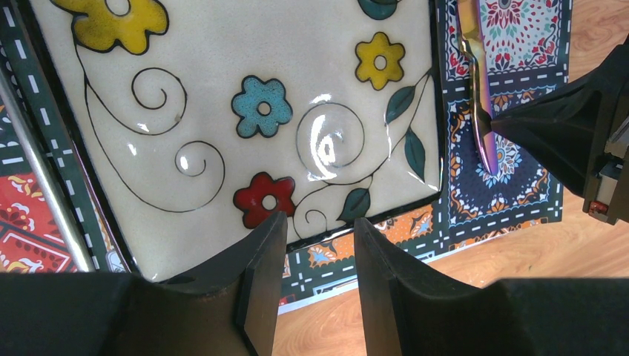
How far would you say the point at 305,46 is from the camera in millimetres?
187

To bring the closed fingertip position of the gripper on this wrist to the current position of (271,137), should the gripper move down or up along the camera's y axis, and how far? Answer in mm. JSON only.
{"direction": "up", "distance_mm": 45}

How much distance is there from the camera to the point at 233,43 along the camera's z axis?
17.5 cm

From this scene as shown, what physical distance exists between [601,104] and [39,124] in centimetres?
26.5

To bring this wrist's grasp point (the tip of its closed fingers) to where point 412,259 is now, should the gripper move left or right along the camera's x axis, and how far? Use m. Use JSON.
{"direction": "right", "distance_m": 0.027}

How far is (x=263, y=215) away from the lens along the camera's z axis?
0.652 ft

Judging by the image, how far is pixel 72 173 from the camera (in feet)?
0.562

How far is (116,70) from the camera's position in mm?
159

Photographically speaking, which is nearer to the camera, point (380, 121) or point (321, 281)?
point (380, 121)

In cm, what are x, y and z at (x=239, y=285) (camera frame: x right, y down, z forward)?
(-1.7, 2.3, 6.9)

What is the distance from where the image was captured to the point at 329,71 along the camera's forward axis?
0.639 feet

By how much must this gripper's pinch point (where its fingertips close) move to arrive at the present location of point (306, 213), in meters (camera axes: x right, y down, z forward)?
(-0.008, 0.002, 0.056)

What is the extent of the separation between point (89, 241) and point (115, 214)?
0.030 metres

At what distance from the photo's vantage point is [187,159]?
7.08 inches

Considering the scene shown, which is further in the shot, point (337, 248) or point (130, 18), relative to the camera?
point (337, 248)

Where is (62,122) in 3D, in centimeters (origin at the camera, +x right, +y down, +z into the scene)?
(-12.4, -2.8, 15.2)

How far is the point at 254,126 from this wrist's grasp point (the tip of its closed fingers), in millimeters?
74

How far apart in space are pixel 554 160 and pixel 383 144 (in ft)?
0.366

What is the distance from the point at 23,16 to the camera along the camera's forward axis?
5.54 inches

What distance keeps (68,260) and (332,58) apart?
0.193 meters

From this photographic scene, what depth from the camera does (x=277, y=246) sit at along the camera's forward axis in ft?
0.383

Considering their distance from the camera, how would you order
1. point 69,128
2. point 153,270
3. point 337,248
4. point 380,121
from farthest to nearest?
point 337,248 > point 380,121 > point 153,270 > point 69,128

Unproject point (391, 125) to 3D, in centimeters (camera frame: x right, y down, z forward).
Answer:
(4.8, -3.7, 21.4)

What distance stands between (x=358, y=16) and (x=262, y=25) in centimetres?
5.8

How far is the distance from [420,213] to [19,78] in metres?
0.257

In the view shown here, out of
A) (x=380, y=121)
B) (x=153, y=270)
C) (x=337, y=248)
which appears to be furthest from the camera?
(x=337, y=248)

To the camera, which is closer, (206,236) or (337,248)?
(206,236)
